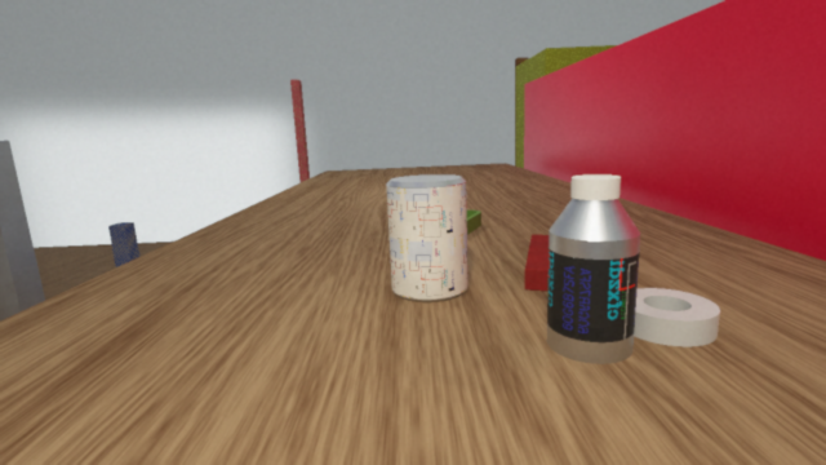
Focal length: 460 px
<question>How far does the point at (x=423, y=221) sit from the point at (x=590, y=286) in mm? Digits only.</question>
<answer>156</answer>
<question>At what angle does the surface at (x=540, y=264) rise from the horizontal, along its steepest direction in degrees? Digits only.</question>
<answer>1</answer>
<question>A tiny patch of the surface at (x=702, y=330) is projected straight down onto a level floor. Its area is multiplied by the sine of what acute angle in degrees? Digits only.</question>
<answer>0</answer>
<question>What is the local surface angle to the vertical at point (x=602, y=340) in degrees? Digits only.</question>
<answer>1</answer>
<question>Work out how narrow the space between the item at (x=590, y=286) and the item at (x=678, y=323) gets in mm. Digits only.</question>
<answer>9</answer>
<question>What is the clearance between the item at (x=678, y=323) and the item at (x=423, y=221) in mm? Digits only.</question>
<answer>133</answer>
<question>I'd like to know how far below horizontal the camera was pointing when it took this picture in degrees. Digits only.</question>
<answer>12</answer>
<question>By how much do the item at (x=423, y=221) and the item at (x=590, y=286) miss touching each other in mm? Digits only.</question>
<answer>101</answer>
